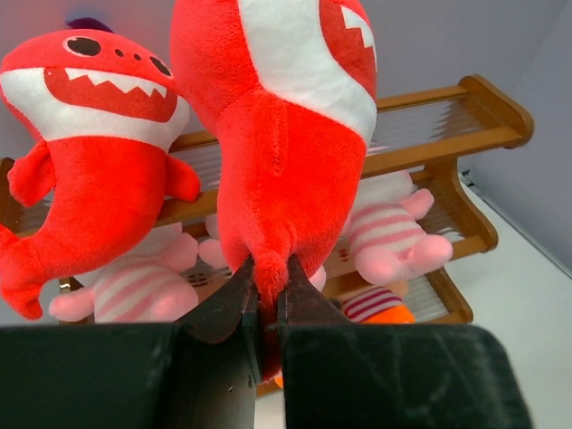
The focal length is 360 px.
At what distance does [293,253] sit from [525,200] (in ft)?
2.257

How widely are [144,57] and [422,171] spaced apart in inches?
14.92

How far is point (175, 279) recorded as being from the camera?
31.9 centimetres

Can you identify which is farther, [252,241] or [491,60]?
[491,60]

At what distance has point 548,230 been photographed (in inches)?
24.83

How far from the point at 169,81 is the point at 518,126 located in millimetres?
328

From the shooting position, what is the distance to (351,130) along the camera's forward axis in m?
0.165

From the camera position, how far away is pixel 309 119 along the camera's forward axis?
155 millimetres

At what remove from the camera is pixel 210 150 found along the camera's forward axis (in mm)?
334

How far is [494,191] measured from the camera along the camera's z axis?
0.713 m

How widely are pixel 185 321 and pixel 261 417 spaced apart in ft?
1.409

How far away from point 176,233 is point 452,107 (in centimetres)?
33.0

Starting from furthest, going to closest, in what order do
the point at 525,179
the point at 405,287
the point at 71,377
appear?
the point at 525,179 > the point at 405,287 > the point at 71,377

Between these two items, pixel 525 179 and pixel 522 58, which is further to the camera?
pixel 525 179

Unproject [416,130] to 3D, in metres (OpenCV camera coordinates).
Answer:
(0.134, -0.086, 0.363)

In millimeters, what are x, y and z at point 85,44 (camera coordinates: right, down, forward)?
(-138, -117, 243)

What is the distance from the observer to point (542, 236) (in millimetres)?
643

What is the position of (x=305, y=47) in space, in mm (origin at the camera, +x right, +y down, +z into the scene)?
(9, -73, 155)

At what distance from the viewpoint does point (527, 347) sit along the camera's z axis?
0.500 metres

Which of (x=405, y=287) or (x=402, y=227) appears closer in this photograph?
(x=402, y=227)

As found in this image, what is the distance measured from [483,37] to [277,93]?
46.8 centimetres

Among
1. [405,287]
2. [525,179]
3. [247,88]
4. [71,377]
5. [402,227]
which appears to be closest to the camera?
[71,377]

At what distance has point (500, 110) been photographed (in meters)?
0.363
